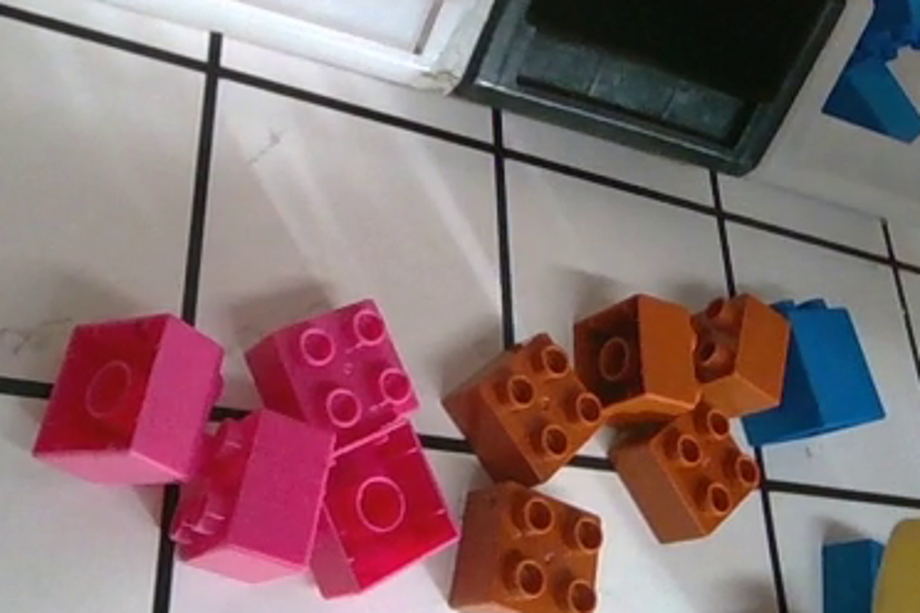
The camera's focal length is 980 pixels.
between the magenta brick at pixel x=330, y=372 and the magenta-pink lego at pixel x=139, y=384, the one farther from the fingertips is the magenta brick.
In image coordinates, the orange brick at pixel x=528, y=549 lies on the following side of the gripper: right.
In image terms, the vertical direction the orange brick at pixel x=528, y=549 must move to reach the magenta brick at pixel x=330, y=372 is up.
